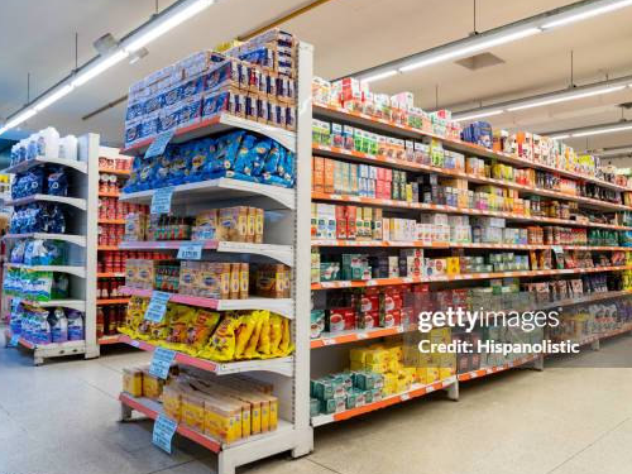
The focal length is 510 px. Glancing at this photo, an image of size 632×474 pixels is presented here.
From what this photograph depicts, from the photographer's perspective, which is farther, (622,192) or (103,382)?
(622,192)

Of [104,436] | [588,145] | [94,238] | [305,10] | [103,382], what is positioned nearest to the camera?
[104,436]

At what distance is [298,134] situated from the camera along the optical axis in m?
3.11

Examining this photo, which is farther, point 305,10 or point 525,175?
point 305,10

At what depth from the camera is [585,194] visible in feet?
21.9

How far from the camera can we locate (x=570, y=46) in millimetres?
8417

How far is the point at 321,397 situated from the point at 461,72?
8.43 meters

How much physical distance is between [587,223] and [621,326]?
1917 mm

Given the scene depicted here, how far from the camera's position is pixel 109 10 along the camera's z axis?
7609 millimetres

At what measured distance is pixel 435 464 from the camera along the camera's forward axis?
2915 millimetres

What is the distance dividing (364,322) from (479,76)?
8.10 meters

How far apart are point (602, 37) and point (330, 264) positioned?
7249mm

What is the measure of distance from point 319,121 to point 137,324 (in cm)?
186

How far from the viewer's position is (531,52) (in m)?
8.76

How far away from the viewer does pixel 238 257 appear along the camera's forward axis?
3409mm

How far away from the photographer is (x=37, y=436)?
3.35 meters

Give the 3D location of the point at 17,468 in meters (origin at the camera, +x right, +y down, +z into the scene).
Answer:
(-1.65, 1.28, 2.88)

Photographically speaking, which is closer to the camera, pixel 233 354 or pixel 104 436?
pixel 233 354

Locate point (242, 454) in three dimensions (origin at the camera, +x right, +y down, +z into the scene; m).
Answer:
(-0.40, 1.17, 2.74)

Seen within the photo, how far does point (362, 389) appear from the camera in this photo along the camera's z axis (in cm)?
348

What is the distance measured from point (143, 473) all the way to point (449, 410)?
2304mm

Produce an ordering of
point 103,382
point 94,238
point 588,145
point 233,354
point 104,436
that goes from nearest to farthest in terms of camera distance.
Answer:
point 233,354, point 104,436, point 103,382, point 94,238, point 588,145

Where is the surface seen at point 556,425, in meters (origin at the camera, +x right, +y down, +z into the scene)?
(1.74, 1.36, 3.61)
